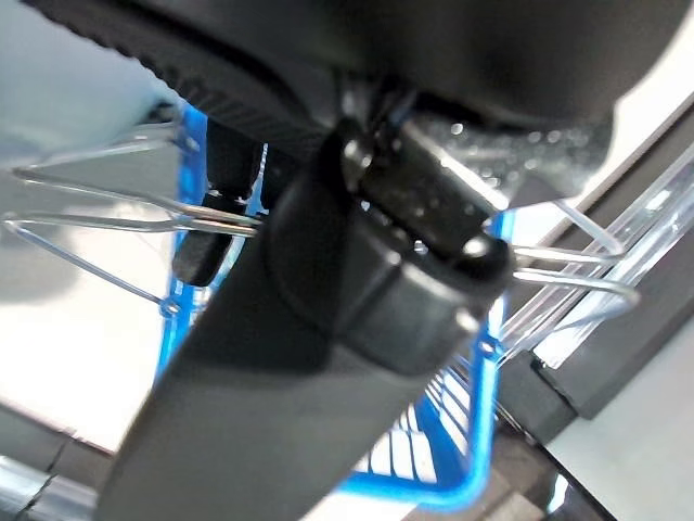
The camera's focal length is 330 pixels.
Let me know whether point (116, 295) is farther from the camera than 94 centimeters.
no
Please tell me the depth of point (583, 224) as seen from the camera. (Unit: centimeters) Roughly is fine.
67 centimeters
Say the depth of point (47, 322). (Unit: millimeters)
519 millimeters
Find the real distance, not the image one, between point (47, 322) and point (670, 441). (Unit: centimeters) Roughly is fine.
115 centimeters
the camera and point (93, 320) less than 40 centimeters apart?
no
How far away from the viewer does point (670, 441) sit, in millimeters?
633 millimeters
